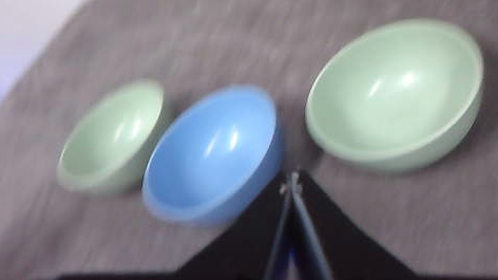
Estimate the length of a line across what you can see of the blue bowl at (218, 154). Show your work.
Actual span ≈ 13.3 cm
Edges: (158, 216), (272, 101)
Span in pixels = √((272 - 158)² + (216 - 101)²) = 162 px
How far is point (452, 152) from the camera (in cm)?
36.0
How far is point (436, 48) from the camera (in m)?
0.386
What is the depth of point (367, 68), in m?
0.419
